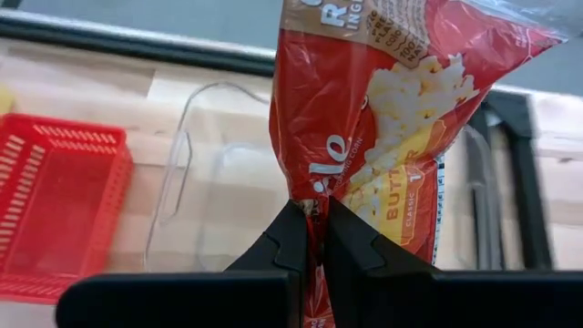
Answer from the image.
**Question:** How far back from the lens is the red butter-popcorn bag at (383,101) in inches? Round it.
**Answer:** Roughly 4 inches.

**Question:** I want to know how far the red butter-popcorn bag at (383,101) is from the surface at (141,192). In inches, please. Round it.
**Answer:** Roughly 12 inches.

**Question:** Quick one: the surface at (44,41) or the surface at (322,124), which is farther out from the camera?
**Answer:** The surface at (44,41).

